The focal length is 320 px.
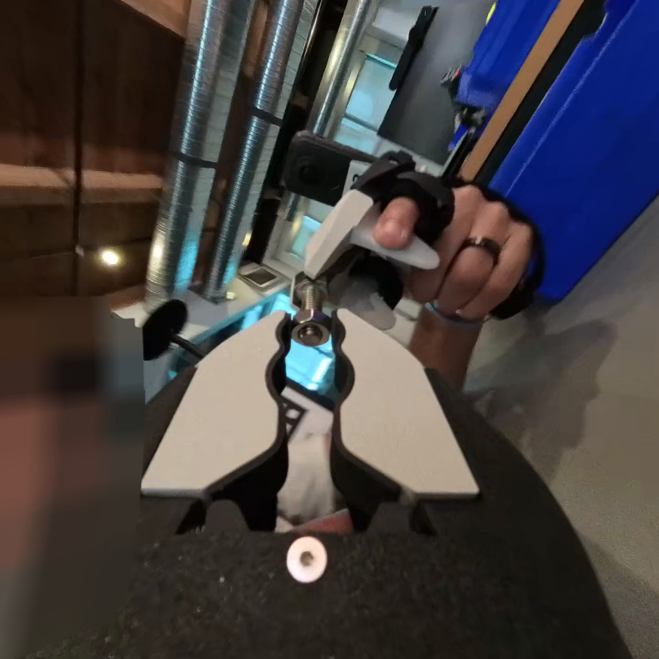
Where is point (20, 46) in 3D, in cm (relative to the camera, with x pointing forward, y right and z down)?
(179.9, -179.1, -163.8)

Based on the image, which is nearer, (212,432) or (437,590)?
(437,590)

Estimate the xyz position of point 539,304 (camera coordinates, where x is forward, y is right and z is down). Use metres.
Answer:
(0.367, 0.229, -0.027)

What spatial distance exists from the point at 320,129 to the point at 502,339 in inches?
180.04

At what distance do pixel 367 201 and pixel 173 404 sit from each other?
13.5 centimetres

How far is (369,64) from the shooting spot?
4467 millimetres

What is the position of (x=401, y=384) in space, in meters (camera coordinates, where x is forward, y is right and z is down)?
(0.090, 0.019, 0.015)

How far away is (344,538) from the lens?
0.168 ft

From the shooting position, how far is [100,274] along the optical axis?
3.12 m

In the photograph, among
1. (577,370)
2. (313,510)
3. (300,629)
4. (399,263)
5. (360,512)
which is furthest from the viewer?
(313,510)

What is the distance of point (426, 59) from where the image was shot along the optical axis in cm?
326.2

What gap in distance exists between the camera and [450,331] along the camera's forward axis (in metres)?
0.32

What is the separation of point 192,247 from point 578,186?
338.3 cm

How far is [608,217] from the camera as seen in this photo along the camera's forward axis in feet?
0.96

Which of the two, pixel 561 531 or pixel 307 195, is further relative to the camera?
pixel 307 195

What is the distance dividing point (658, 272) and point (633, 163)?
4.15 inches

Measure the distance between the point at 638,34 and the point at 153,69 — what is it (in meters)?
3.42

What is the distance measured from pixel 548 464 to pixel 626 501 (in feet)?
0.19

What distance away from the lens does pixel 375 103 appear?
4.60m

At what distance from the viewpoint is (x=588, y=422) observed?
0.692 ft

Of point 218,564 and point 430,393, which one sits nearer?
point 218,564

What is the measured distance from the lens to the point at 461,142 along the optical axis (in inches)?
25.70

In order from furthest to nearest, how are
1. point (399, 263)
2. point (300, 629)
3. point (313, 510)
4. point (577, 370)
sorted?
point (313, 510), point (577, 370), point (399, 263), point (300, 629)
